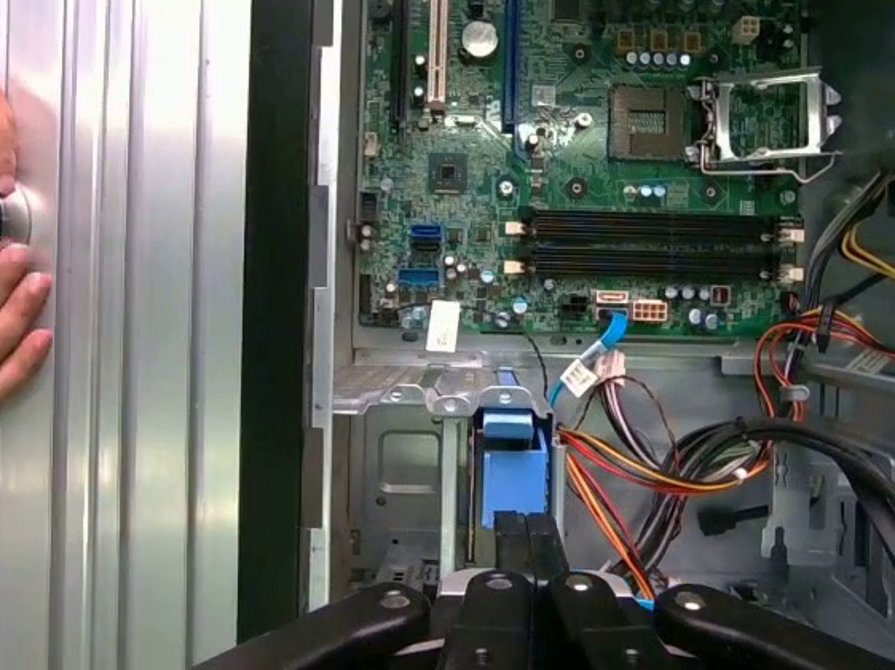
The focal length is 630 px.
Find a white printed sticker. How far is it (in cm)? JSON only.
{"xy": [445, 311], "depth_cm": 29.4}
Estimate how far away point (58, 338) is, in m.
0.367
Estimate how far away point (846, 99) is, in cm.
32.1
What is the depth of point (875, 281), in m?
0.360
